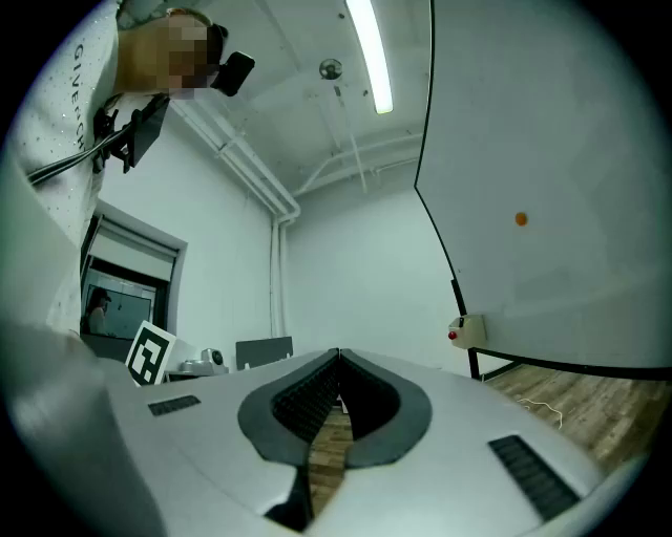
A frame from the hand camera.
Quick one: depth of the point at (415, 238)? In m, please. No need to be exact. 2.08 m
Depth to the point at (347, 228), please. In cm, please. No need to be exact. 244 cm
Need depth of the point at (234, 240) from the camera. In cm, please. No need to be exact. 165 cm
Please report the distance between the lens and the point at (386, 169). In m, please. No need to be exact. 2.54 m
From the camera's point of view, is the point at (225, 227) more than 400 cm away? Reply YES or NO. NO
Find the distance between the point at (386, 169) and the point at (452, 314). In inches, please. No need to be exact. 101 in
